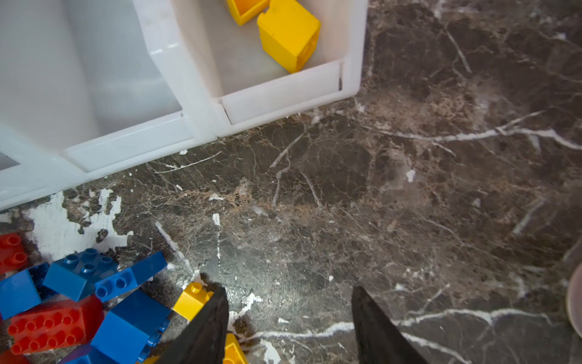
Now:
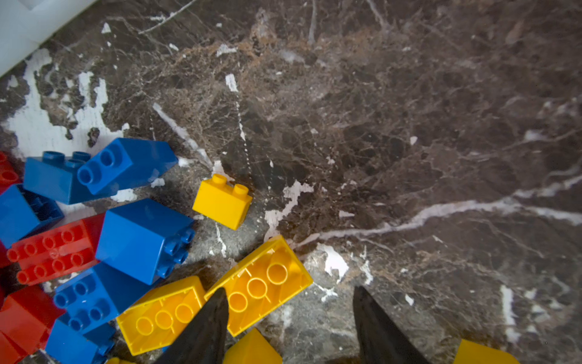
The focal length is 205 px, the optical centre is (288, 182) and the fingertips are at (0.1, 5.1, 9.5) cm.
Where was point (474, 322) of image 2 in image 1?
out of view
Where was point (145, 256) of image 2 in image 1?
[131, 347]
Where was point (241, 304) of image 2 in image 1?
out of view
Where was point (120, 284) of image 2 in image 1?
out of view
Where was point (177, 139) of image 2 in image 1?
[169, 249]
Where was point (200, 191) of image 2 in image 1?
[180, 298]
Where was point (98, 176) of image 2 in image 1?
[110, 291]
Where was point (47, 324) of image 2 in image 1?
out of view
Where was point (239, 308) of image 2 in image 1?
out of view
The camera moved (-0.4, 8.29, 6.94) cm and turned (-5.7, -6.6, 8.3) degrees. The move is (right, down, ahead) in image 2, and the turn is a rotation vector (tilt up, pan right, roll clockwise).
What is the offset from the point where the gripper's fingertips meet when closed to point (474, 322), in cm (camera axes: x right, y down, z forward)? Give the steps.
In image 1: out of view, so can't triangulate
Depth by eye ≈ 13.8 cm
Right of the camera ≈ 12.6 cm
Down from the camera ≈ 8.9 cm
Offset = (right, down, depth) − fingertips = (12.6, 8.9, 13.8) − (0.1, 5.1, 9.5) = (12.5, 3.8, 4.3) cm
Would the fingertips close on that exact spot? no
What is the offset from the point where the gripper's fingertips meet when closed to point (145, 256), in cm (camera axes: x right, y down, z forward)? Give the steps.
In image 1: (131, 347)
Lens distortion: small, but non-square pixels can throw off triangulation
Depth by eye ≈ 12.3 cm
Right of the camera ≈ -8.6 cm
Down from the camera ≈ 4.2 cm
Offset = (right, down, depth) − fingertips = (-8.6, 4.2, 12.3) − (0.1, 5.1, 9.5) = (-8.7, -0.9, 2.8) cm
Would the fingertips close on that exact spot? no
